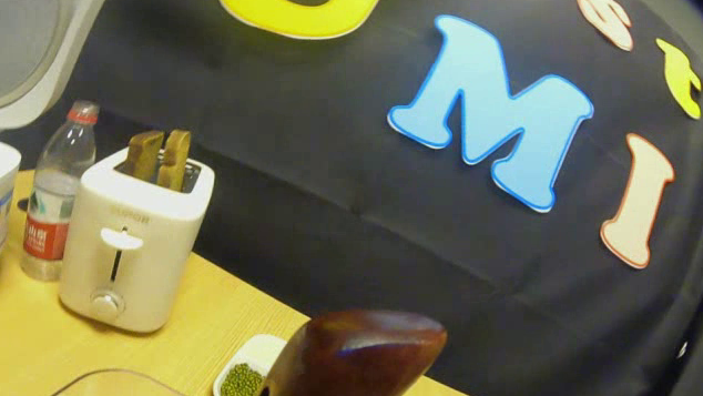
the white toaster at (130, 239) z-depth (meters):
0.24
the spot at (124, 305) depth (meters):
0.25
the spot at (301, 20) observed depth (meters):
0.54
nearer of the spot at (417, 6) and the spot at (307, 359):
spot at (307, 359)
